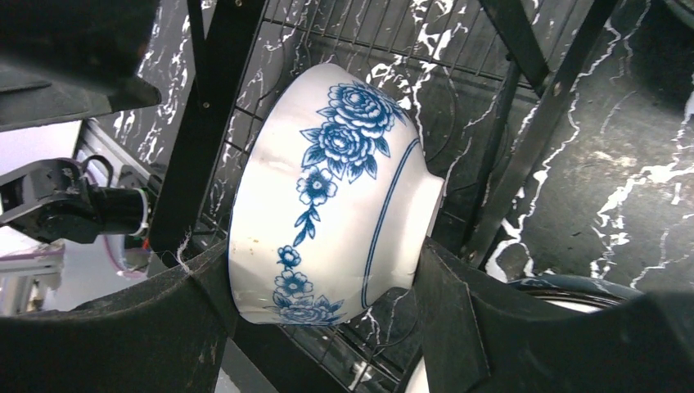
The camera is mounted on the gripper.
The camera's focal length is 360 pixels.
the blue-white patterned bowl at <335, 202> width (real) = 6 cm.
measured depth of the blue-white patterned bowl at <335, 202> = 11 cm.
